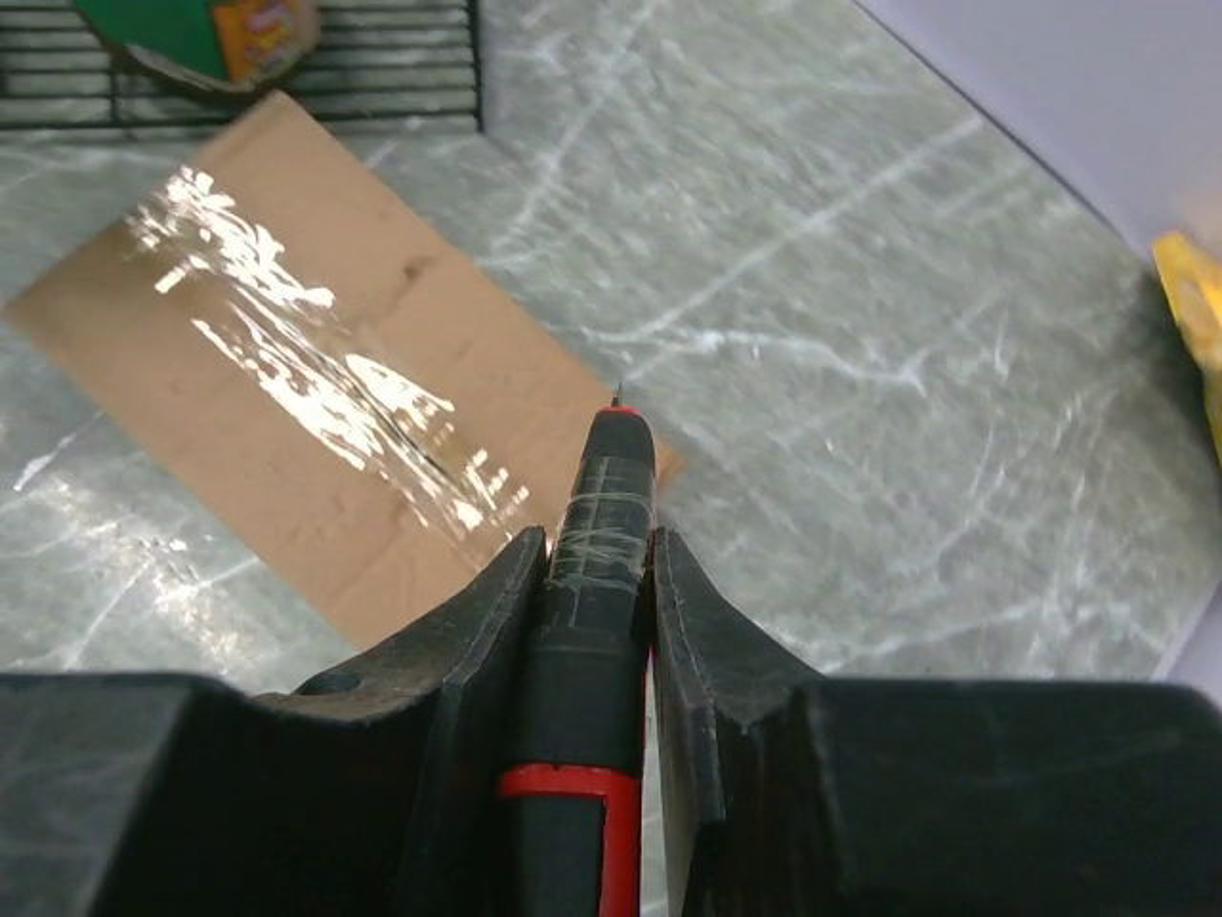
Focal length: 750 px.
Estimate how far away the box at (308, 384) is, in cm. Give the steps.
Physical size ≈ 15.8 cm
Endpoints: (201, 499), (443, 241)
Size in pixels = √((443 − 201)² + (499 − 241)²) = 354 px
Distance from the camera = focal length × physical size / size in pixels = 750 × 15.8 / 354 = 33.5 cm
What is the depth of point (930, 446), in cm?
49.5
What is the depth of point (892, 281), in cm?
51.0
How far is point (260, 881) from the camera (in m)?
0.043
